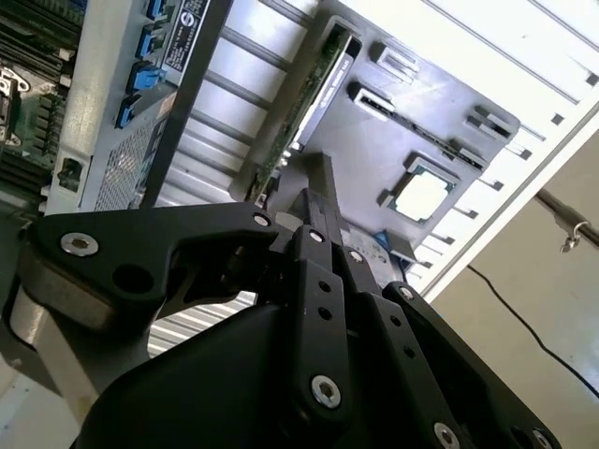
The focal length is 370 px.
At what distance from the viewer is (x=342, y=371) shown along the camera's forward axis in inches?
2.66

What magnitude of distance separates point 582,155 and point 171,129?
1.42m

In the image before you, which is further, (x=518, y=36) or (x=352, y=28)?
(x=518, y=36)

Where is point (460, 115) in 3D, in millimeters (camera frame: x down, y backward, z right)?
(-101, -343, 151)

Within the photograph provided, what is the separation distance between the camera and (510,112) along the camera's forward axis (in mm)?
347

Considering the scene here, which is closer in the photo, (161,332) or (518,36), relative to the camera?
(518,36)

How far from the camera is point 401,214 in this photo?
1.258 feet

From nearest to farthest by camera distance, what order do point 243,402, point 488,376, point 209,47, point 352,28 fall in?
point 243,402 < point 488,376 < point 352,28 < point 209,47

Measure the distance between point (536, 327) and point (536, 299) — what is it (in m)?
0.19

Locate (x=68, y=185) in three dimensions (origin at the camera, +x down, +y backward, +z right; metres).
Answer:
(-0.021, -0.202, -0.127)

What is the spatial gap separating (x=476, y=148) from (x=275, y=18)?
22.2 cm

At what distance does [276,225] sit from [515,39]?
1.053 feet

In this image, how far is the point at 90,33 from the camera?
16.2 cm

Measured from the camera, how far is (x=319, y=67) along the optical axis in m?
0.28

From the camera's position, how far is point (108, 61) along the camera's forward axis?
0.17m

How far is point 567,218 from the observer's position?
0.53m

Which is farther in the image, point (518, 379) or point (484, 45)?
point (518, 379)

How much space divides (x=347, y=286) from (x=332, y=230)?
0.03 meters

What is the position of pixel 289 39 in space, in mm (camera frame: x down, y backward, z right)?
(-158, -317, -8)

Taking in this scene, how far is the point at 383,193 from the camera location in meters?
0.38

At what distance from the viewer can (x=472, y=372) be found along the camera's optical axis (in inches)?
3.62

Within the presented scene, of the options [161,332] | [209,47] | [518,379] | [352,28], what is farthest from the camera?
[518,379]
